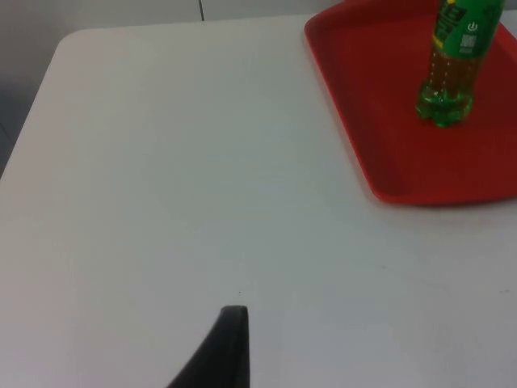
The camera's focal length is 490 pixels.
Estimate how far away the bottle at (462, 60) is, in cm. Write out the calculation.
Physical span ≈ 4.9 cm
Opposite edges: (431, 53), (480, 65)
Span in the image = √((480 − 431)² + (65 − 53)²) = 50 px
Distance = focal length × physical span ÷ span in the image = 490 × 4.9 ÷ 50 = 48.0 cm
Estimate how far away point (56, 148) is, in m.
0.577
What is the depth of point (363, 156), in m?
0.526
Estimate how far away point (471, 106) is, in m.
0.558
